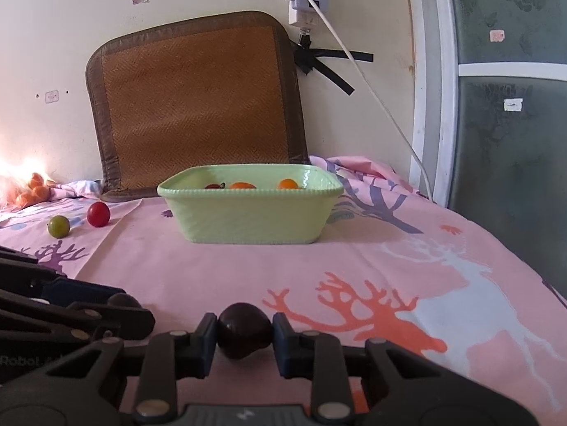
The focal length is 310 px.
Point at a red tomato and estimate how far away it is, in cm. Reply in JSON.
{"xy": [98, 214], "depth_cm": 33.2}
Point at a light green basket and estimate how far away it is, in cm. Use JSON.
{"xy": [262, 214], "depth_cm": 25.8}
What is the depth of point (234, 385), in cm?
13.7
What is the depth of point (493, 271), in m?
0.215
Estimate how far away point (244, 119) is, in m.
0.508
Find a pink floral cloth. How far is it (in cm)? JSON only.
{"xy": [397, 267], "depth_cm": 23.2}
